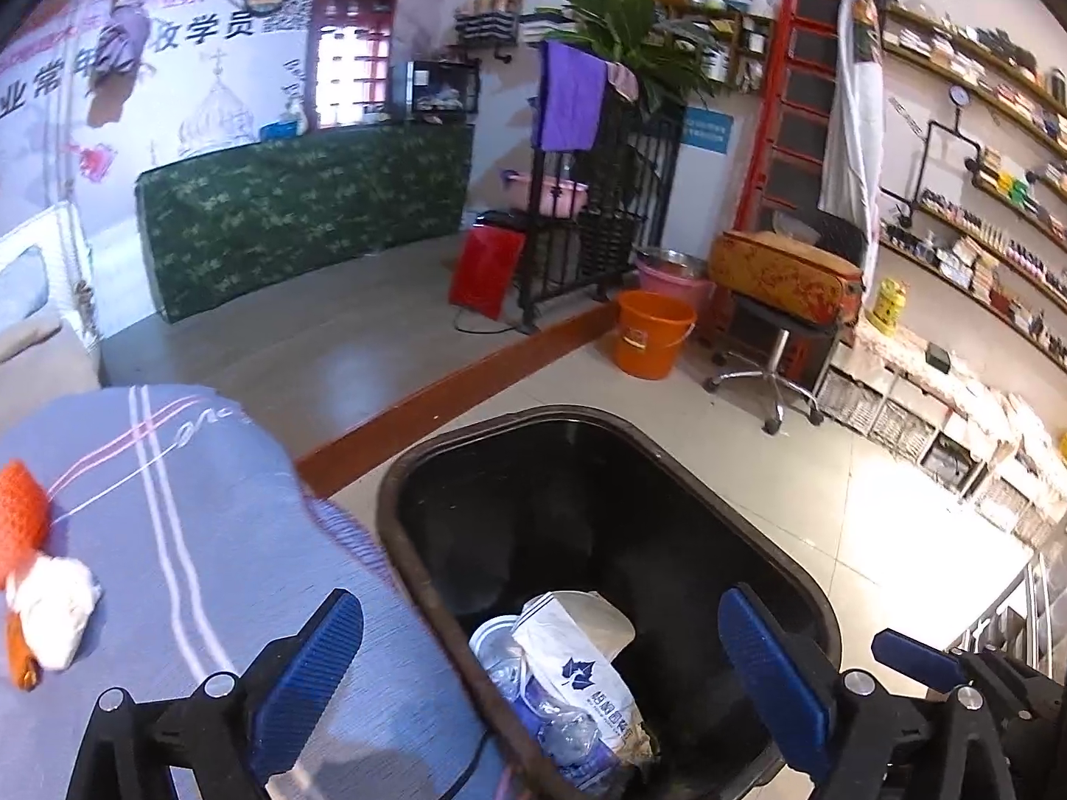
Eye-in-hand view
Calculate the distance from the blue-grey striped cloth at [194, 529] to the orange case at [783, 278].
~1494 millimeters

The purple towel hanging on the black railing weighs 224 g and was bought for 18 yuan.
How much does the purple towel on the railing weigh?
The purple towel weighs 224 g.

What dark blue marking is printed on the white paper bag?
A leaf-shaped logo

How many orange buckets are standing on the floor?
One

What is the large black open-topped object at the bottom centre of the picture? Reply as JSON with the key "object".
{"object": "trash bin"}

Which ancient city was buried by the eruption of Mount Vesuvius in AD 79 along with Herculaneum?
Pompeii

Before I do anything, I need to know how wide the orange bucket at [651, 334] is.
~244 millimeters

